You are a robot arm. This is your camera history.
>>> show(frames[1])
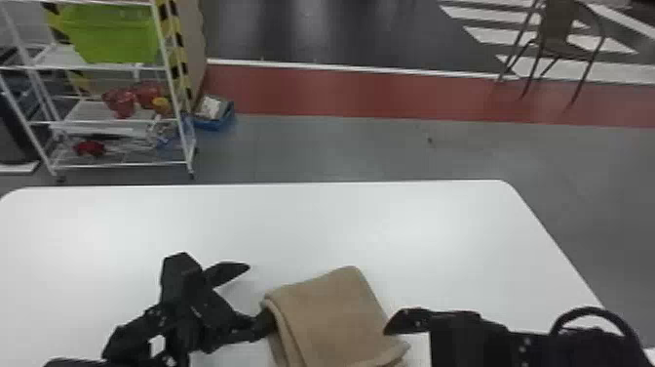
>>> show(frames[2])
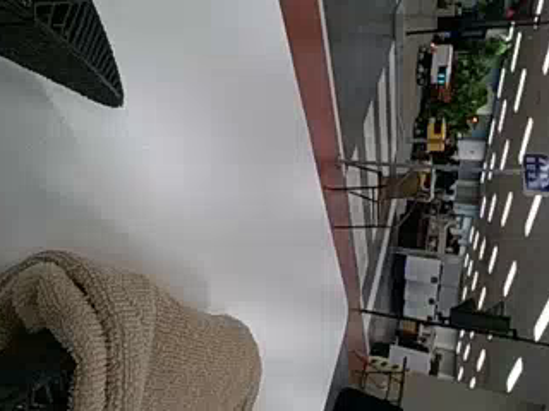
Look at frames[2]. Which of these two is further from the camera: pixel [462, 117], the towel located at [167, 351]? pixel [462, 117]
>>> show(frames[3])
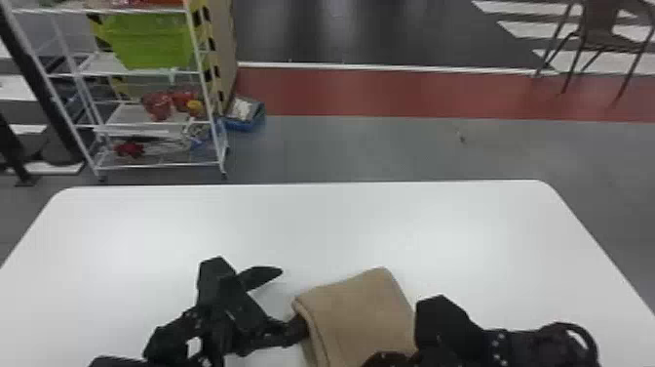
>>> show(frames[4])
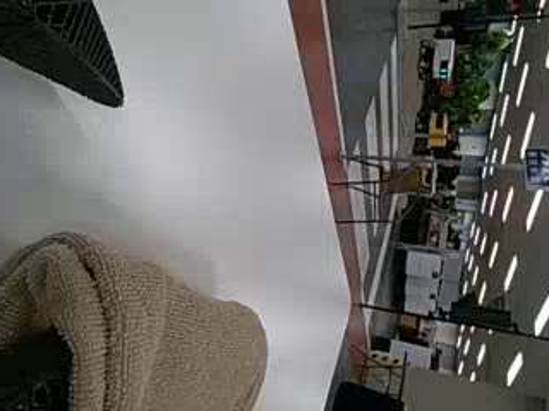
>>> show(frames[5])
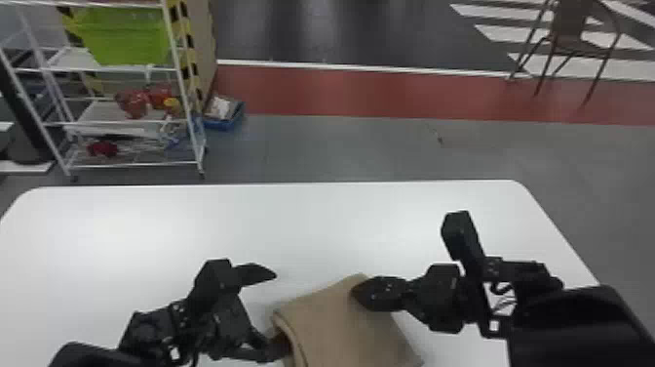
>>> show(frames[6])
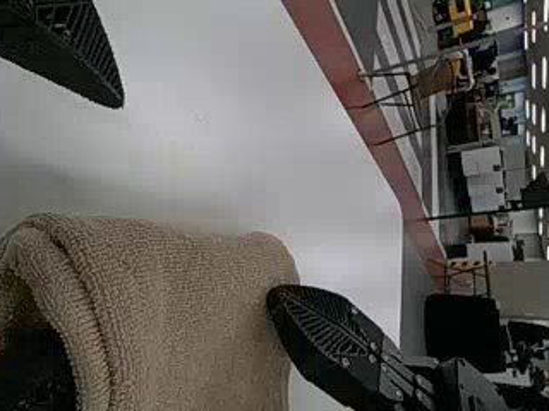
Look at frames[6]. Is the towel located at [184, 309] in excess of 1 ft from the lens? No
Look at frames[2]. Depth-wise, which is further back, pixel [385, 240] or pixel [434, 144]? pixel [434, 144]
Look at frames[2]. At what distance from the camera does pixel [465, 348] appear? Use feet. 26.1
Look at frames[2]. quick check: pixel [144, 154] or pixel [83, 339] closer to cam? pixel [83, 339]
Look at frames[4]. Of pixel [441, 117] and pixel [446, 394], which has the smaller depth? pixel [446, 394]
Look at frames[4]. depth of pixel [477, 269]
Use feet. 28.2
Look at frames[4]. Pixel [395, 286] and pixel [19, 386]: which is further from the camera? pixel [395, 286]
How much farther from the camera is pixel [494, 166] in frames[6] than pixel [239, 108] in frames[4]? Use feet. 20.3
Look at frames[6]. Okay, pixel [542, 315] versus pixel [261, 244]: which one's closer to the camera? pixel [261, 244]
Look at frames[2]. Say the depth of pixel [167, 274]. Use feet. 0.8
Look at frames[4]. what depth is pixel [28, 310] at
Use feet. 0.5
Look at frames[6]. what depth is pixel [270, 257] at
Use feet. 0.9
